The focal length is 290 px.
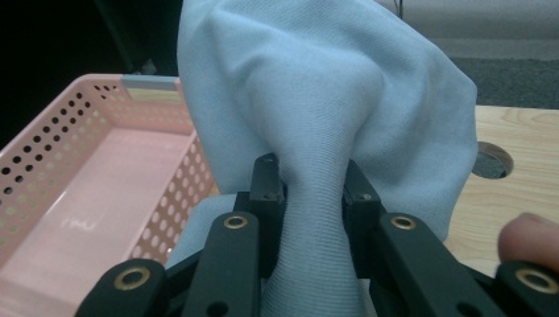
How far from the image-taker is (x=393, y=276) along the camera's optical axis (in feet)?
0.204

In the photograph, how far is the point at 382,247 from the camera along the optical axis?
66mm

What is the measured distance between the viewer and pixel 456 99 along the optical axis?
14.1 cm

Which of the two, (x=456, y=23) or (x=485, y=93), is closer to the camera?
(x=485, y=93)

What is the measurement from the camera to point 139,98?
38.5 cm

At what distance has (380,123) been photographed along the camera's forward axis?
11.2 cm

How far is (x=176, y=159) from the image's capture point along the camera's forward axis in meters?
0.369

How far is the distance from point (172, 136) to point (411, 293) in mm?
387

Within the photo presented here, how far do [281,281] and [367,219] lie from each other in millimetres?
28

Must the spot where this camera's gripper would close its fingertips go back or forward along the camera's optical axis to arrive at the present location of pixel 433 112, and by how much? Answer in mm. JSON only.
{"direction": "forward", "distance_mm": 19}

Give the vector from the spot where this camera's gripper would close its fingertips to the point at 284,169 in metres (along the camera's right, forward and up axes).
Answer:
(-0.007, -0.026, 0.003)

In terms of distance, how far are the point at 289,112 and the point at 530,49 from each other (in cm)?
182.0

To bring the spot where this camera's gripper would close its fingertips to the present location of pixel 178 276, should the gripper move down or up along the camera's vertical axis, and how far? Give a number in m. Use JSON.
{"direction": "down", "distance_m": 0.020}

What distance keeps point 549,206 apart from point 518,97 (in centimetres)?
123.9

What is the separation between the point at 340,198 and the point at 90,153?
0.415 m

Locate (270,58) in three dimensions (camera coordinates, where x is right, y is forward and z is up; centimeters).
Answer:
(-0.3, 9.6, 3.3)

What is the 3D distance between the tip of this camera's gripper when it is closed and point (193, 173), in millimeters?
198

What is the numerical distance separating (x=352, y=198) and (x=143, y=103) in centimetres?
36.7

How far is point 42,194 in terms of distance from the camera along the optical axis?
33.7 centimetres

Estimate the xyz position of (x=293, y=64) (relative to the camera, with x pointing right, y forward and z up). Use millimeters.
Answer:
(5, 95, 31)

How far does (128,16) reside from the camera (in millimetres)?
1159

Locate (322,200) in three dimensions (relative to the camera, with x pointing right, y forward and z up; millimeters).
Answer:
(12, 78, -11)

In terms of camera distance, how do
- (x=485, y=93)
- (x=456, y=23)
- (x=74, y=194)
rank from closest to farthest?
(x=74, y=194) → (x=485, y=93) → (x=456, y=23)

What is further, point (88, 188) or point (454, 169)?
point (88, 188)

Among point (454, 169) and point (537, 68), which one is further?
point (537, 68)

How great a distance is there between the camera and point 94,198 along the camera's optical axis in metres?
0.349

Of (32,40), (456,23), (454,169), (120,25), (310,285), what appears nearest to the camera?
(310,285)
